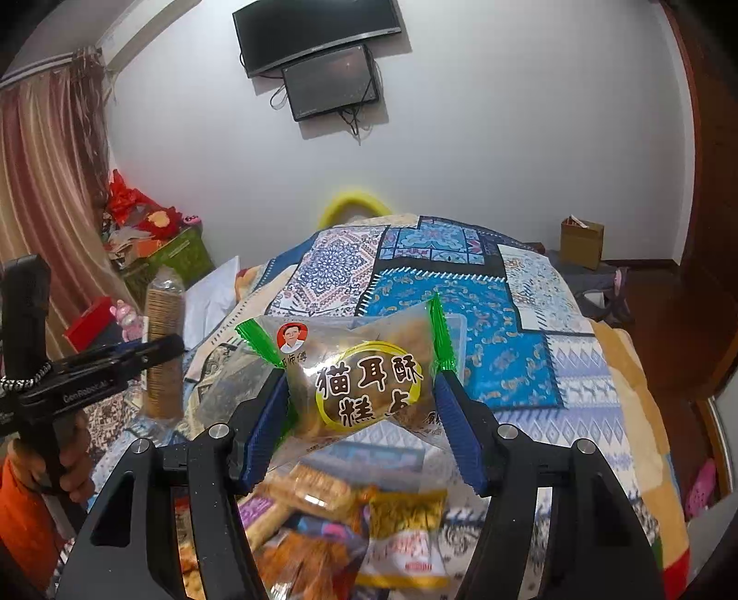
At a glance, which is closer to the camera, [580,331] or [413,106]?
[580,331]

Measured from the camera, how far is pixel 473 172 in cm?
112.9

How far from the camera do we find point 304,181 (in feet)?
4.284

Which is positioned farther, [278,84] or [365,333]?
[278,84]

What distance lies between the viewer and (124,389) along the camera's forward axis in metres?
0.121

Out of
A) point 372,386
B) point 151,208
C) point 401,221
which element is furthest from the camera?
point 151,208

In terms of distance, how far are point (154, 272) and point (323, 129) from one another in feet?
3.699

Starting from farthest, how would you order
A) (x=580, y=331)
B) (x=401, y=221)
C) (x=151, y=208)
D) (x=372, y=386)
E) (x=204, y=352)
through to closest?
(x=151, y=208) > (x=401, y=221) > (x=204, y=352) > (x=580, y=331) > (x=372, y=386)

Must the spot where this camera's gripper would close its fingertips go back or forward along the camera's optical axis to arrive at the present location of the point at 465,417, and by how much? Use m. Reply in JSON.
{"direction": "back", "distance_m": 0.050}

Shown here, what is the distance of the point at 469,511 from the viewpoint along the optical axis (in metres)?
0.178

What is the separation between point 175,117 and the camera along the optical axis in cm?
112.0

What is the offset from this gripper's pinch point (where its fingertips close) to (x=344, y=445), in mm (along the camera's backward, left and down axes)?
(-133, 17, 103)

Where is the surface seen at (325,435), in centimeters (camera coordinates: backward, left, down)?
(-10.0, 1.3, 4.9)

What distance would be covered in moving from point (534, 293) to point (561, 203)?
111.7 centimetres

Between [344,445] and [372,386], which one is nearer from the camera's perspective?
[372,386]

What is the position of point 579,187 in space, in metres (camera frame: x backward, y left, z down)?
(-1.011, -1.083, -0.587)

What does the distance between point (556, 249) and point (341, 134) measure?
4.030 feet

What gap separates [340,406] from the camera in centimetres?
9.8

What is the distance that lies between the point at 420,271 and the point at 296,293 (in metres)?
0.218

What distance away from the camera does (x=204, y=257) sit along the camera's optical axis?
159.6cm

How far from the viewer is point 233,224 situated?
4.969 feet

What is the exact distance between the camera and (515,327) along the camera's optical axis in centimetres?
32.4

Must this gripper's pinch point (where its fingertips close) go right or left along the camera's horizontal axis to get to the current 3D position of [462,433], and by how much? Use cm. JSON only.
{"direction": "right", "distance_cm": 3.1}

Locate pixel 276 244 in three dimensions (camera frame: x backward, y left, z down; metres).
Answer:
(-1.551, 0.481, -0.352)

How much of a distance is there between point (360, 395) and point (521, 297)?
0.379 metres

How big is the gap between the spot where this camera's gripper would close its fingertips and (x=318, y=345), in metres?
0.034

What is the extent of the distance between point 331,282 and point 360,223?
233mm
